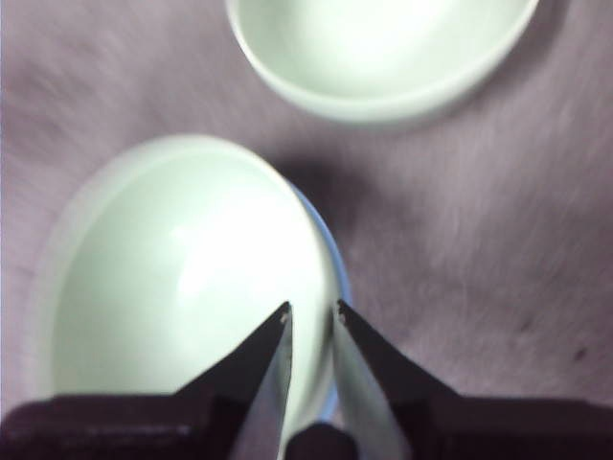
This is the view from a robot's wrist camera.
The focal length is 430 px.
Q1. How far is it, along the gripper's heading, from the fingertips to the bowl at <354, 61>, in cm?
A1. The bowl at <354, 61> is 13.8cm ahead.

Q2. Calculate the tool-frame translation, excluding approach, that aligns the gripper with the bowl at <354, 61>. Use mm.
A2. It's 23mm right and 72mm up.

